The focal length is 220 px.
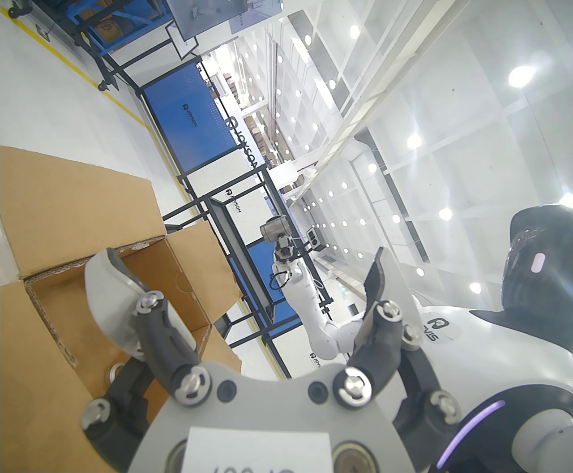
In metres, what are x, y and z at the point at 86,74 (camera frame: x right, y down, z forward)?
(-1.819, -1.606, 1.890)

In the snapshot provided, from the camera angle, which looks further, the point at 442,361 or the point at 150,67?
the point at 150,67

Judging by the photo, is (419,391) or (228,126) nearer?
(419,391)

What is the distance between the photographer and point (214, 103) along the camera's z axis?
3.086 m

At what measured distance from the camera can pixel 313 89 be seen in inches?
229.96

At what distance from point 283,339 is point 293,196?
199.80 inches

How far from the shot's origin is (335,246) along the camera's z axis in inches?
302.03

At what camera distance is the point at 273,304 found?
1439mm

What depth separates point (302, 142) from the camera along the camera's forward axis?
6.898 m

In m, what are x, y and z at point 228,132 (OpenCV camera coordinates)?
(-0.676, -1.592, 3.144)

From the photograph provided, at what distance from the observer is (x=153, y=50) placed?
2390mm

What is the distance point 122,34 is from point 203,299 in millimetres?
3406

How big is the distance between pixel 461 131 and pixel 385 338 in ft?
20.399

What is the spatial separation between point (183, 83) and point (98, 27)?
1.168m

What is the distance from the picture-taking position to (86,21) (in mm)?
1684

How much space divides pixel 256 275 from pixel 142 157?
6.699 feet

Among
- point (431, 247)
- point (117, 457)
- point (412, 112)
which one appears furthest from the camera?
point (431, 247)

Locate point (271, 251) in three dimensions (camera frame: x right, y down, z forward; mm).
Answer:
(-48, 178, 3286)

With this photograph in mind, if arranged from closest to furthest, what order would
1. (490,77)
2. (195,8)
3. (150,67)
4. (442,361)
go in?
(442,361), (195,8), (150,67), (490,77)

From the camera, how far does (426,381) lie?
0.228 feet

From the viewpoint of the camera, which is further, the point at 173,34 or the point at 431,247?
the point at 431,247

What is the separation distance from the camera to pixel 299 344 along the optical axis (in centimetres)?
325.9

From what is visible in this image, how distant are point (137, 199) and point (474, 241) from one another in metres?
6.616
